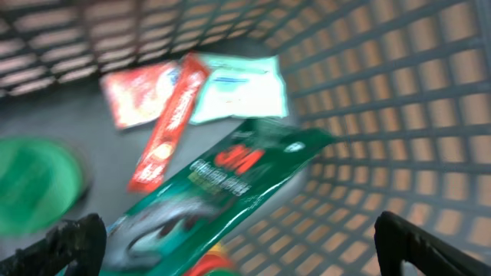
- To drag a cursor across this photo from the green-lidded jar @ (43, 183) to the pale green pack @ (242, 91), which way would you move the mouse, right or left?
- right
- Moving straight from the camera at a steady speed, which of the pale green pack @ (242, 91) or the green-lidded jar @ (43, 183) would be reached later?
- the pale green pack
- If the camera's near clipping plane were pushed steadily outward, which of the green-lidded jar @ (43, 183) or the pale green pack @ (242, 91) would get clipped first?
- the green-lidded jar
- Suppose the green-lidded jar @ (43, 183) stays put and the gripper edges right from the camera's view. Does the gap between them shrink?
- no
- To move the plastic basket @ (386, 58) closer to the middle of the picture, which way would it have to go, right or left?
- left
